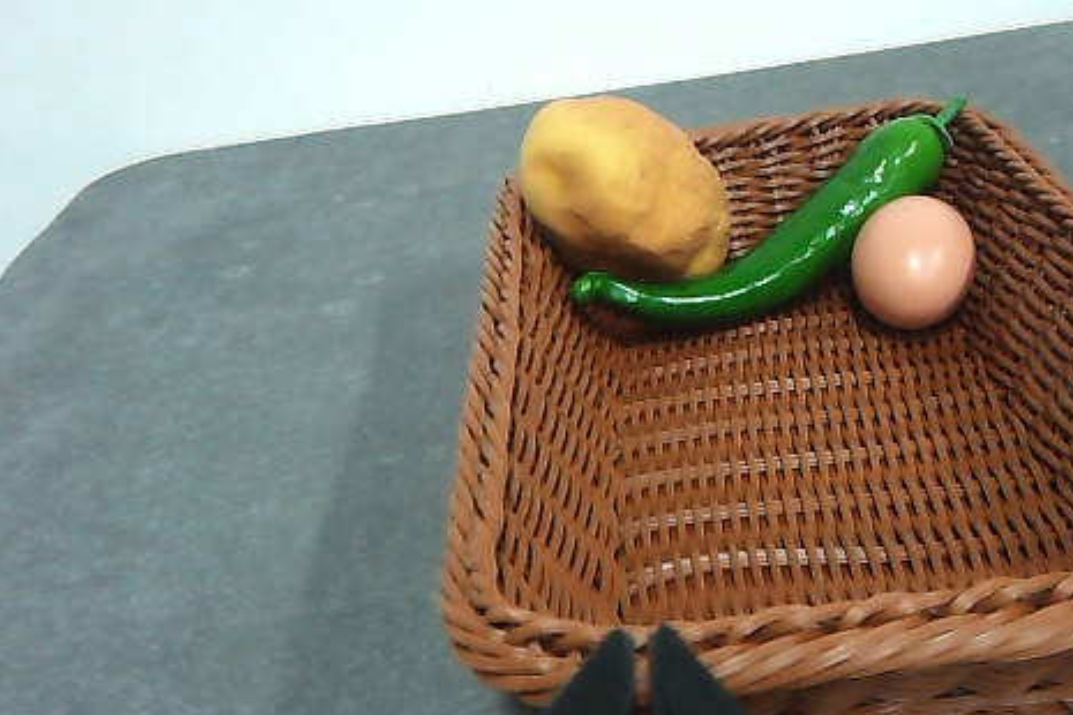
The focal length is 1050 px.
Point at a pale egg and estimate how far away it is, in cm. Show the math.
Location: (914, 264)
Edge pixels: (882, 322), (943, 201)
Apparent size = √((943 − 882)² + (322 − 201)²) = 136 px
Physical size ≈ 4.9 cm
Distance = focal length × physical size / apparent size = 1050 × 4.9 / 136 = 37.8 cm
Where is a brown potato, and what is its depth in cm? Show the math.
Location: (621, 187)
Edge pixels: (518, 186), (723, 186)
Apparent size = 723 − 518 = 205 px
Physical size ≈ 7.6 cm
Distance = focal length × physical size / apparent size = 1050 × 7.6 / 205 = 38.9 cm
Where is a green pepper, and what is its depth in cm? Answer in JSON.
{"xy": [776, 259], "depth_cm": 39.2}
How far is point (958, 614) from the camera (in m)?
0.20
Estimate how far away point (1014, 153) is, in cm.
37.3
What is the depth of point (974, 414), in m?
0.34
